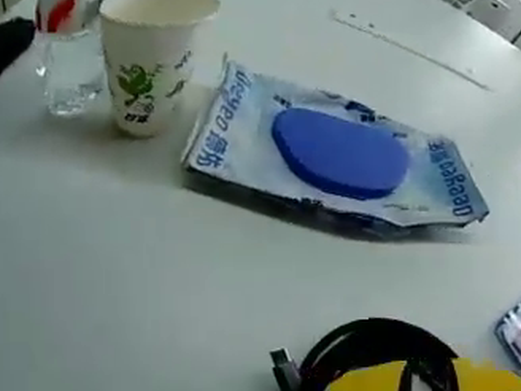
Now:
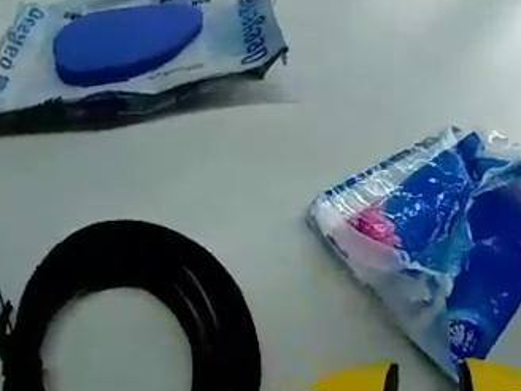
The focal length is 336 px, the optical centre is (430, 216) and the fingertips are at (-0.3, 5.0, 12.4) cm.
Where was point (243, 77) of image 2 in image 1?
[455, 225]
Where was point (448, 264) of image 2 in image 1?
out of view
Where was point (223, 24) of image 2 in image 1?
[424, 166]
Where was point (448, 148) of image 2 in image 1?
out of view
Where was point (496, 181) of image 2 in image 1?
out of view
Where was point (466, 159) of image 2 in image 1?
out of view
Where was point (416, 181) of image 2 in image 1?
out of view
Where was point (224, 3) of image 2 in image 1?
[417, 143]
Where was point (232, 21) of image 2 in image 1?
[430, 165]
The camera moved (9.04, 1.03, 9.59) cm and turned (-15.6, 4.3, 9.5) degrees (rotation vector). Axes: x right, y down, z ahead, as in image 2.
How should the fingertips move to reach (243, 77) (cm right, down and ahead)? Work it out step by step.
Same point in image 1: (455, 225)
Lens distortion: too large to triangulate
Estimated depth ≈ 14.1 cm
Right of the camera ≈ -9.5 cm
Down from the camera ≈ -7.0 cm
Offset = (right, down, depth) − fingertips = (-9.5, -7.0, 14.1) − (-0.3, 5.0, 12.4) = (-9.2, -12.0, 1.7) cm
Would the fingertips close on that exact spot? no
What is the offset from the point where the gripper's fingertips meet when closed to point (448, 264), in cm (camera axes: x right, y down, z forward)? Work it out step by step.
Same point in image 1: out of view, so can't triangulate
Estimated depth ≈ 15.2 cm
Right of the camera = (x − centre x) × depth / focal length = (448 − 430) × 15.2 / 336 = 0.8 cm
Down from the camera = (y − centre y) × depth / focal length = (264 − 216) × 15.2 / 336 = 2.2 cm
Offset = (right, down, depth) − fingertips = (0.8, 2.2, 15.2) − (-0.3, 5.0, 12.4) = (1.1, -2.8, 2.8) cm
Would the fingertips close on that exact spot? no
